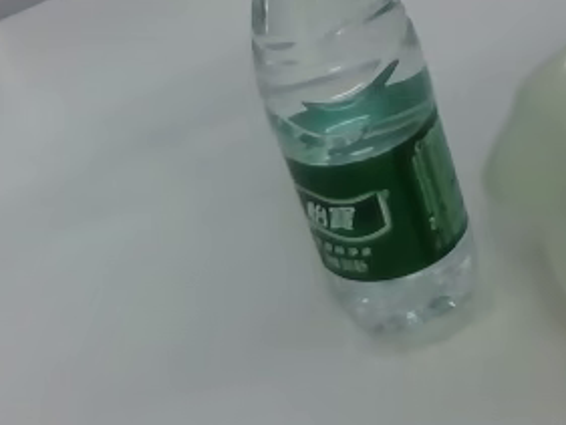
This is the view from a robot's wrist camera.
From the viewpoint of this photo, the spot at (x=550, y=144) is 18.8 inches away.
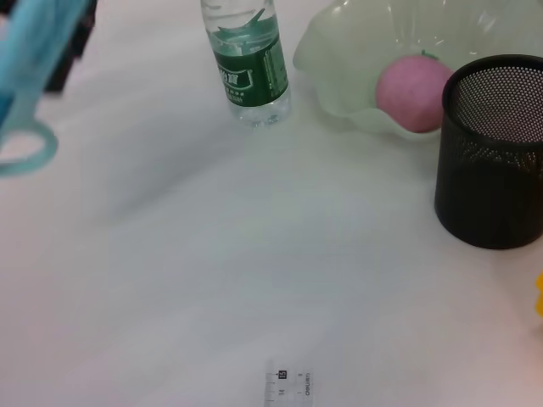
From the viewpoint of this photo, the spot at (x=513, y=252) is 14.0 inches away.
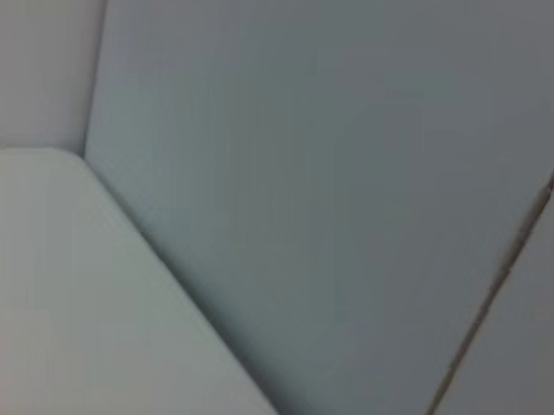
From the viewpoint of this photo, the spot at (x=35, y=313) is 18.4 inches away.
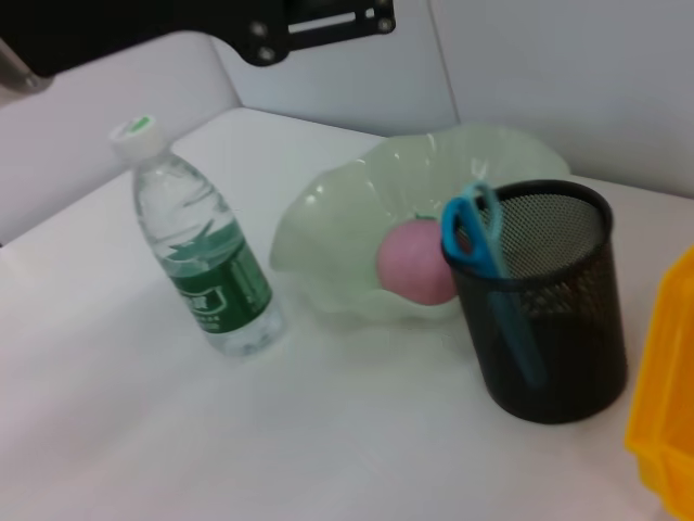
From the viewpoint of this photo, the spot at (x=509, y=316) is 12.3 inches away.
